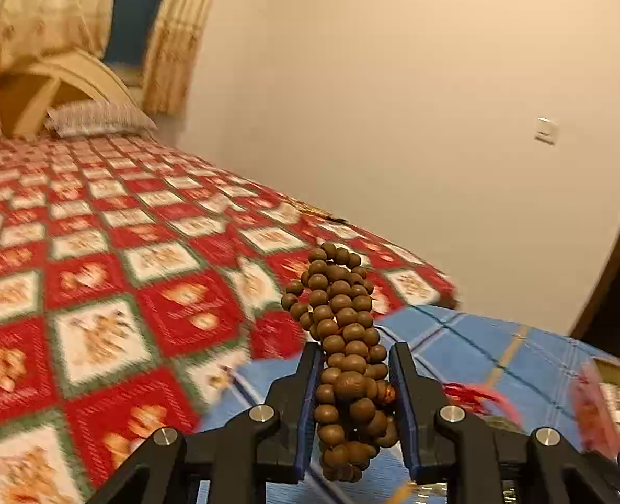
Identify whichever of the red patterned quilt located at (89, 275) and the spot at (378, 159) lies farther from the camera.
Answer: spot at (378, 159)
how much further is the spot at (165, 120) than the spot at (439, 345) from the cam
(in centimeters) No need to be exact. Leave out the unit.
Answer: 158
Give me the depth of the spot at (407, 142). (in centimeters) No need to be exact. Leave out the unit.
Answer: 137
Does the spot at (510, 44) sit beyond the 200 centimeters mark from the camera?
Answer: nope
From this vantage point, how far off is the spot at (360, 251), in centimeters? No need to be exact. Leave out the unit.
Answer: 49
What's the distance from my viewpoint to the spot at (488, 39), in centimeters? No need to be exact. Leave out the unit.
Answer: 102
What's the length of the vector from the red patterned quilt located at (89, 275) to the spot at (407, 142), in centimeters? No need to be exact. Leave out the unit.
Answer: 139
